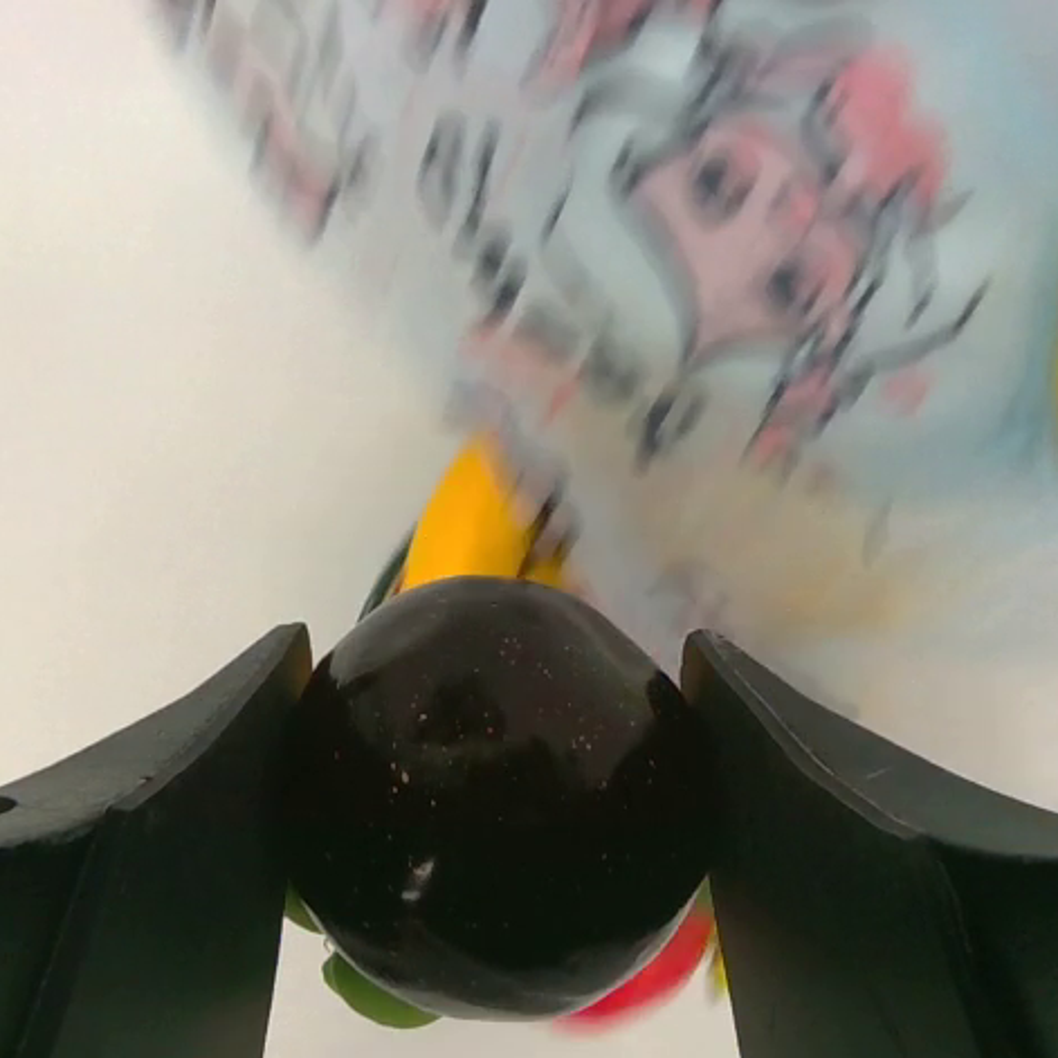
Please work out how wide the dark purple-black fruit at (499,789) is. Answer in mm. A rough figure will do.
The dark purple-black fruit at (499,789): about 64 millimetres.
